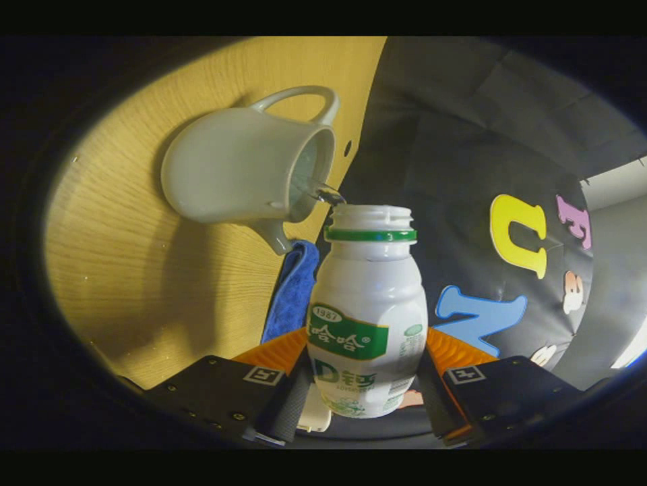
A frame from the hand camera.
Does the camera see pixel (368,288) from a shorter distance than pixel (476,279)?
a: No
b: Yes
b
Is pixel (422,215) nearer to the point the photo was taken from than pixel (368,231)?
a: No
b: Yes
a
Does pixel (352,175) appear closer to the camera than pixel (469,217) in this picture?
a: No
b: Yes
a
how far between pixel (368,288) and pixel (476,279)
a: 0.211 m
b: 0.354 m
c: 0.594 m
c
Work out how far pixel (500,227) is from the camera's viewpoint.
a: 0.479 m
b: 0.891 m
c: 0.257 m
a
distance from pixel (368,231) to pixel (422,215)?
a: 0.149 m
b: 0.284 m
c: 0.543 m
d: 0.078 m
c
I need the actual distance from pixel (500,227) to pixel (469,217), not the on-screen one.
a: 0.083 m
b: 0.143 m
b
